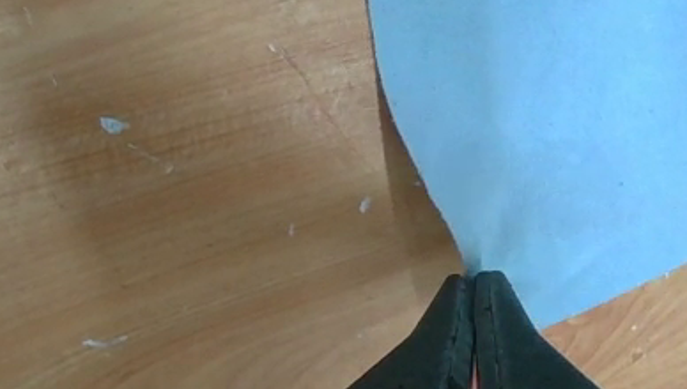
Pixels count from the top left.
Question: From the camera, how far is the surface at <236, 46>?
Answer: 13.5cm or so.

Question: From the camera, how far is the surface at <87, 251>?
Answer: 14.0cm or so.

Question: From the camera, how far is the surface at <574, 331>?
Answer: 18.1cm or so.

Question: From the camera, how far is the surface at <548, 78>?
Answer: 15.5cm or so.

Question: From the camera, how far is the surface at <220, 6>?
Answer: 13.2cm or so.

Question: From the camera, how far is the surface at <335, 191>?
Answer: 15.0cm or so.

